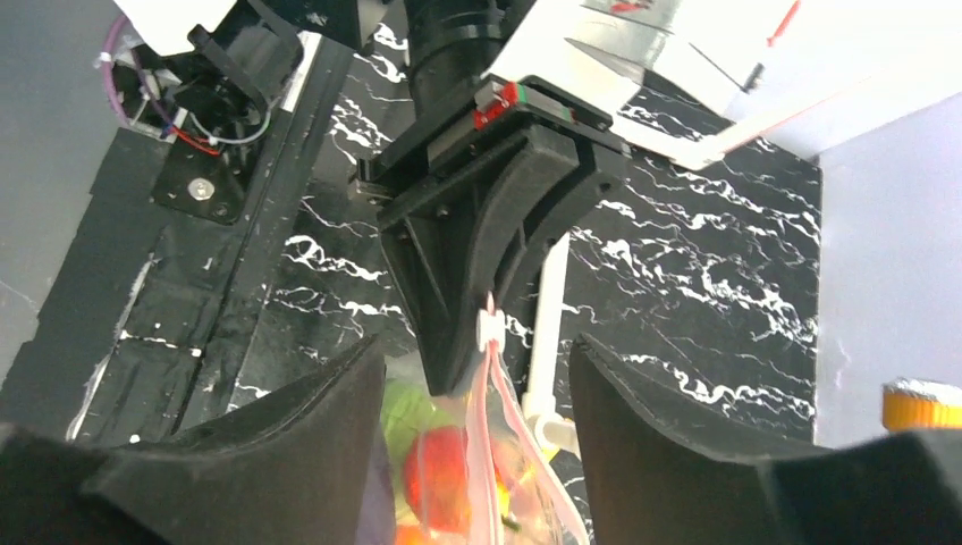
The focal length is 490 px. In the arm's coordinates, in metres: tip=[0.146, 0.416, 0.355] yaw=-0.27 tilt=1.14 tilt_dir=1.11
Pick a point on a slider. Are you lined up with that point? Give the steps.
Slider: at (489, 329)
Where the gripper would land, going straight down: (338, 376)
Error right in the picture ≈ 0.023 m
Error up in the picture ≈ 0.010 m
Picture right, in the arm's axes = (cos(yaw), sin(yaw)) = (cos(-0.27), sin(-0.27)) = (0.964, -0.267)
Picture up, in the arm's axes = (-sin(yaw), cos(yaw)) = (0.267, 0.964)
Move = error right × picture right + error up × picture up = 0.023 × (0.964, -0.267) + 0.010 × (0.267, 0.964) = (0.025, 0.003) m
Goal = tip + move = (0.146, 0.416) + (0.025, 0.003) = (0.171, 0.419) m
Distance to move = √(0.025² + 0.003²) = 0.025 m
Lined up (within 0.02 m)? 0.025 ≥ 0.02, so no
